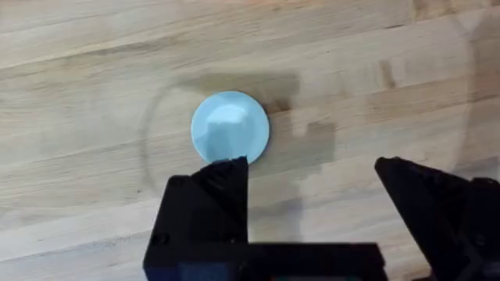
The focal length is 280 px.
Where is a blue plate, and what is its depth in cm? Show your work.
Pixel: (230, 122)
Edges: (191, 127), (269, 127)
Span in pixels = 269 − 191 = 78 px
Actual span ≈ 11.4 cm
Distance = focal length × actual span / span in pixels = 280 × 11.4 / 78 = 40.9 cm
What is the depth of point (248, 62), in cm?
41.8
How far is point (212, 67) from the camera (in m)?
0.416
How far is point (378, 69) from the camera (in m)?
0.429
